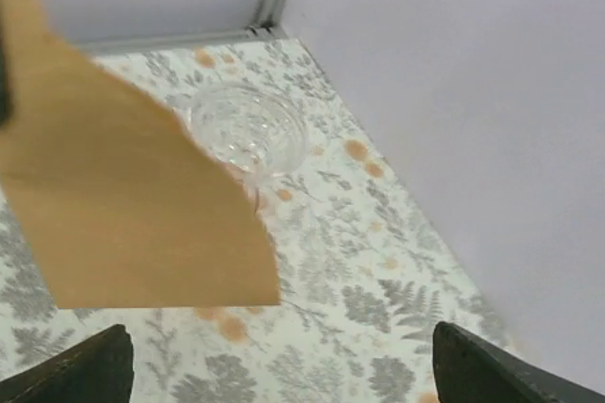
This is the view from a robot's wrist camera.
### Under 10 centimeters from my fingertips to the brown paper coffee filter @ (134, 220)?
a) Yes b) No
a) Yes

